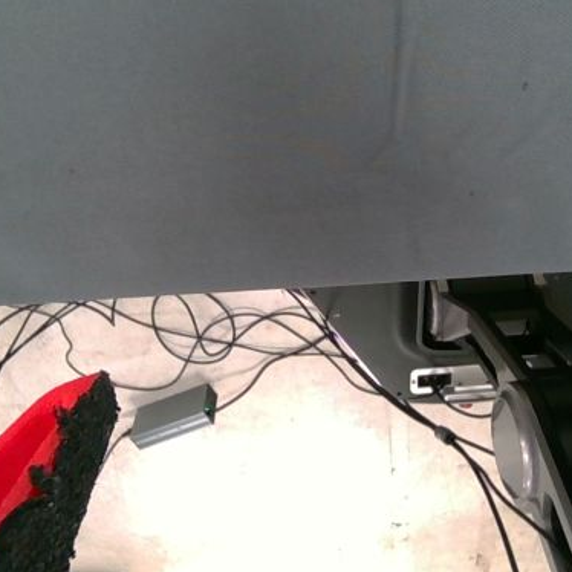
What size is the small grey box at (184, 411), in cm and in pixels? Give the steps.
Physical size: about 22.4 cm
Edges: (130, 431), (216, 401)
Size in the image = sqrt((216 - 130)^2 + (431 - 401)^2) = 91 px
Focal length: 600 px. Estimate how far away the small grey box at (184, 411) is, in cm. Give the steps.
Distance = focal length * physical size / size in the image = 600 * 22.4 / 91 = 147.7 cm
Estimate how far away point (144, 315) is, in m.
1.33
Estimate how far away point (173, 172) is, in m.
0.23
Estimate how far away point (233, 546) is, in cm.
178.7
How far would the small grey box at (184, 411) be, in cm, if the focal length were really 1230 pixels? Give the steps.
Distance = focal length * physical size / size in the image = 1230 * 22.4 / 91 = 302.8 cm
